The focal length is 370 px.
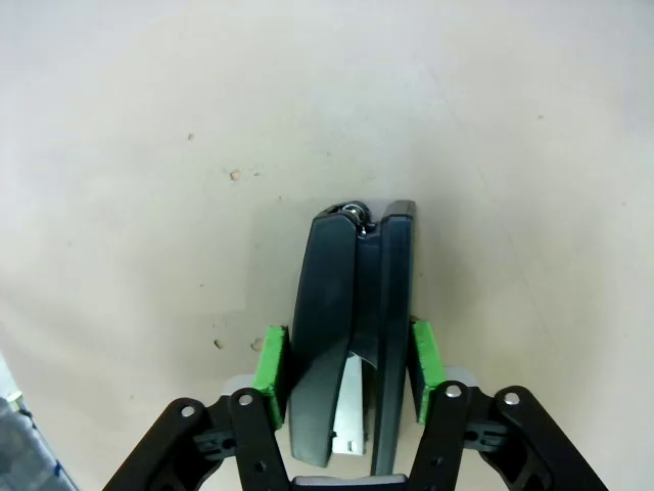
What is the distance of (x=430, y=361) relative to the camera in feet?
0.366

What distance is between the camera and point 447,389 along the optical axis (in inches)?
3.91

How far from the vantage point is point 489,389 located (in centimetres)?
15.1

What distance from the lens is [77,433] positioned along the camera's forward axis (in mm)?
235

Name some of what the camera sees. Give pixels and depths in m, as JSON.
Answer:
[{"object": "black stapler", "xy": [346, 285], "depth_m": 0.115}]

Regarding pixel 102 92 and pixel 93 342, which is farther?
pixel 93 342

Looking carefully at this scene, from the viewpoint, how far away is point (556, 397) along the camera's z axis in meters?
0.146

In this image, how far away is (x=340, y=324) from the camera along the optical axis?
11.8 cm

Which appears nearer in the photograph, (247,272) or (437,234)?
(437,234)

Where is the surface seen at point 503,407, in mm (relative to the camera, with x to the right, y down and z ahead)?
(50, 44, 91)

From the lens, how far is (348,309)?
11.6 centimetres

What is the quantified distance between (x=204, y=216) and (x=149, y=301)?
59 mm

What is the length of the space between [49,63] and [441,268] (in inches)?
9.26

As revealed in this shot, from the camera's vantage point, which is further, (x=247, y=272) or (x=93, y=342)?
(x=93, y=342)

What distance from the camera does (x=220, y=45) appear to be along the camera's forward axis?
0.134 m

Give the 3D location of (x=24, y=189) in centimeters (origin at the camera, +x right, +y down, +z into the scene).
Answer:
(-19.2, -4.0, 17.7)

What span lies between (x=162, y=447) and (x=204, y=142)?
0.384 ft

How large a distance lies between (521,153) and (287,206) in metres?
0.093
